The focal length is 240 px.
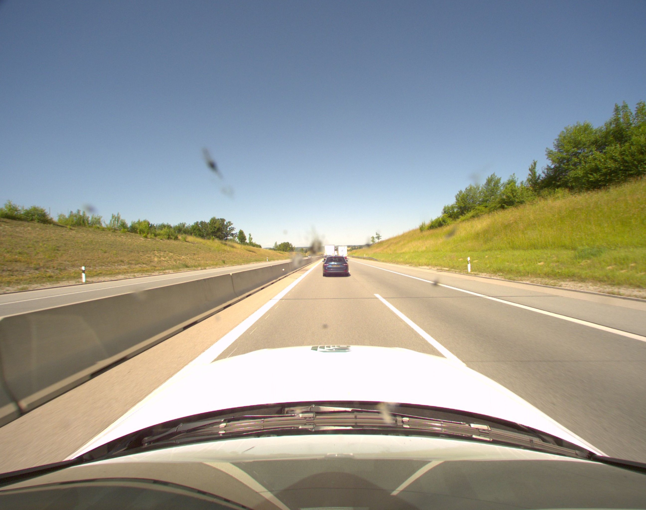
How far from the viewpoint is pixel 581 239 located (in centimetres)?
1346

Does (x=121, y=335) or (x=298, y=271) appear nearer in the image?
(x=121, y=335)

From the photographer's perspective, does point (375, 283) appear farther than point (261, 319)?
Yes

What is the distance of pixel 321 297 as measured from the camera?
8490 mm

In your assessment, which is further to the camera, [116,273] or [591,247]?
[116,273]

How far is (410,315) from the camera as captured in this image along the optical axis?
19.3 feet

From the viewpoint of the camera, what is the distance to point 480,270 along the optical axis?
16.8m

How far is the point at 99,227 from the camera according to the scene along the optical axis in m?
32.9

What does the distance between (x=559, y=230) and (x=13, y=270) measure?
35.0 m

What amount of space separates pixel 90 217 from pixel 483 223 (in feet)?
158

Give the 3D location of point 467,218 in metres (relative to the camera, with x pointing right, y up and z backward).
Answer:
(21.48, 5.30, -37.18)

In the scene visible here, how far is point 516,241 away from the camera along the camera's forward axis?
58.6 ft

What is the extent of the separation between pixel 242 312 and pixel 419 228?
5376 cm

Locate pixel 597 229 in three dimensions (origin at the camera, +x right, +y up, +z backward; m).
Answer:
(14.68, 1.31, -13.16)

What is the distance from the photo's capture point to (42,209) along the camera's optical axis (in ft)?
81.9

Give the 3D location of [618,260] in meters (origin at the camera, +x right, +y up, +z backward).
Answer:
(12.51, -0.29, -10.38)

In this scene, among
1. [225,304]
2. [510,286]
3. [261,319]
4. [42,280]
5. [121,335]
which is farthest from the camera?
[42,280]

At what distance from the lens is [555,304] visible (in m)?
6.85

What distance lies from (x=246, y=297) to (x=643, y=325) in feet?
33.7

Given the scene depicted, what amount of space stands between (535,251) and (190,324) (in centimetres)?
1925

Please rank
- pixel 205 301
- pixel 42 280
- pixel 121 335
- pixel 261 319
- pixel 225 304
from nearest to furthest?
1. pixel 121 335
2. pixel 261 319
3. pixel 205 301
4. pixel 225 304
5. pixel 42 280

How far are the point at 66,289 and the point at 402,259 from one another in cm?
3499

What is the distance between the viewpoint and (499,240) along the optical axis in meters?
20.3
